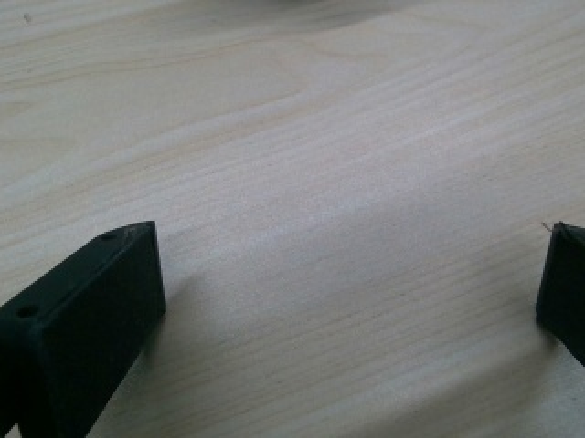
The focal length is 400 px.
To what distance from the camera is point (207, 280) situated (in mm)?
104

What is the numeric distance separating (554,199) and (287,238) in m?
0.076

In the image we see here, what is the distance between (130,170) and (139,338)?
5.9 centimetres

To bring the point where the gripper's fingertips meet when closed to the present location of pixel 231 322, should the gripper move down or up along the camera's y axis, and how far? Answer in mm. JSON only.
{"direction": "down", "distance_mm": 18}

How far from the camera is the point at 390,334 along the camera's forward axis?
3.70 inches

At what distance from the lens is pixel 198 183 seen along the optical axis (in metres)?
0.117

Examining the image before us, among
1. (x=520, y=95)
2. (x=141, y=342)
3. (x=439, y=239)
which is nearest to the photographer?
(x=141, y=342)

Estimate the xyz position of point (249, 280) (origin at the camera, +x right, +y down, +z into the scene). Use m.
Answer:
(-0.011, 0.016, 0.103)

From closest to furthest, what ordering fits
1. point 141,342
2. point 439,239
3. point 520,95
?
point 141,342, point 439,239, point 520,95

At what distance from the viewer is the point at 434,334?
9.3 cm

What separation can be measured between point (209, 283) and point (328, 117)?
0.207ft

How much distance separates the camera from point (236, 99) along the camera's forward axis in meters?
0.132

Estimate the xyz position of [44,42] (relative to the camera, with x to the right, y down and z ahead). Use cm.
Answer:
(-9.1, -6.5, 15.0)

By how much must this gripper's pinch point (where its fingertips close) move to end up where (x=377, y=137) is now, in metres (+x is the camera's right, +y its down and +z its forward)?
(0.010, -0.033, 0.008)

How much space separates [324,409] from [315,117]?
0.084 metres

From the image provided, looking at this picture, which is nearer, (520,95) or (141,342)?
(141,342)

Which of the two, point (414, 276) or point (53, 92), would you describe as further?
point (53, 92)

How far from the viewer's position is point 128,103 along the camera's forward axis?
0.439ft

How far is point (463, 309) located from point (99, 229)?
0.099 m

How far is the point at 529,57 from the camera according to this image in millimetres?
134

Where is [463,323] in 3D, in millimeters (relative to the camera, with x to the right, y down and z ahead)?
(42, 26, 94)

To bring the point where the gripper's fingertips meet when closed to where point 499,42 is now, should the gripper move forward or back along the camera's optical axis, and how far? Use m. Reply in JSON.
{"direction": "forward", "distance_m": 0.025}

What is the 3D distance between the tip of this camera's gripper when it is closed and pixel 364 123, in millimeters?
40

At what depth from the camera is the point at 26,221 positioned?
116 millimetres

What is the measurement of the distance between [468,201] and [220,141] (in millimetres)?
76

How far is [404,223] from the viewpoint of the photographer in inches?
4.22

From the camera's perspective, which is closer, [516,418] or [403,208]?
[516,418]
